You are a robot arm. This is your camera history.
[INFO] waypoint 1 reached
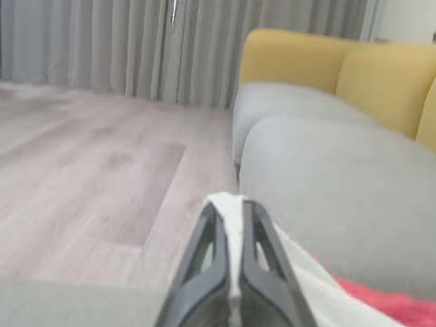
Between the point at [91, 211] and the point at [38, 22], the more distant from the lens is the point at [38, 22].
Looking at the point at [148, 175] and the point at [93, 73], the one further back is the point at [93, 73].
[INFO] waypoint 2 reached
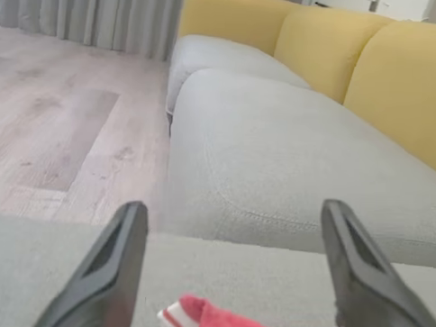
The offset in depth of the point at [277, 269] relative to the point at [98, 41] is -3.1 m.
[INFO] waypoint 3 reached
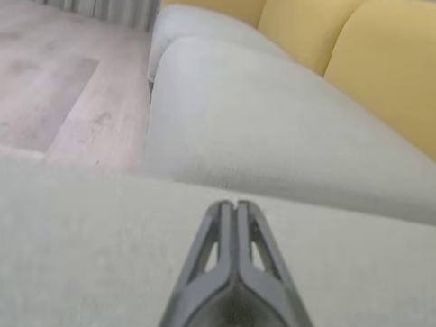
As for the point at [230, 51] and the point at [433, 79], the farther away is the point at [230, 51].
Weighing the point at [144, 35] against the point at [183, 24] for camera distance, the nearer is the point at [183, 24].
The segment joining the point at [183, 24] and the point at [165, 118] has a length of 1.1 m.
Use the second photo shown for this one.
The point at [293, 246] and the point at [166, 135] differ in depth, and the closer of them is the point at [293, 246].
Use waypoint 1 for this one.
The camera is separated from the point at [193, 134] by 2.6 m.
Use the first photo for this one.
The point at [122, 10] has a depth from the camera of 3.5 m.
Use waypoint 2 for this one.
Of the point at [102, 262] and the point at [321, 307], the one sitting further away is the point at [321, 307].
